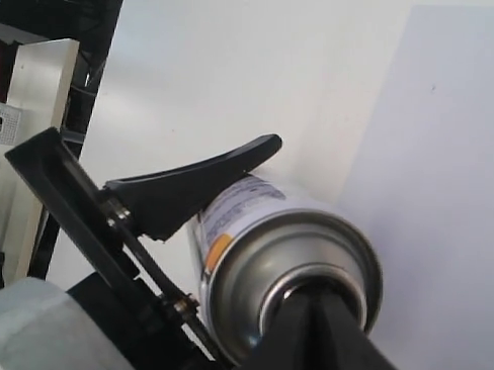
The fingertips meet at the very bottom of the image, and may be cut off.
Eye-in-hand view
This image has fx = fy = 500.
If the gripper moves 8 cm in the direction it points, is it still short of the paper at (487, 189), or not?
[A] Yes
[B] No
A
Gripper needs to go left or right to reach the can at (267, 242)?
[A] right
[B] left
B
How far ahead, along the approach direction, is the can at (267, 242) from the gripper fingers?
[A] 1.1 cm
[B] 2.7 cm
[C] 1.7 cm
B
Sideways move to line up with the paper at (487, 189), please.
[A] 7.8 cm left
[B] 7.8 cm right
B
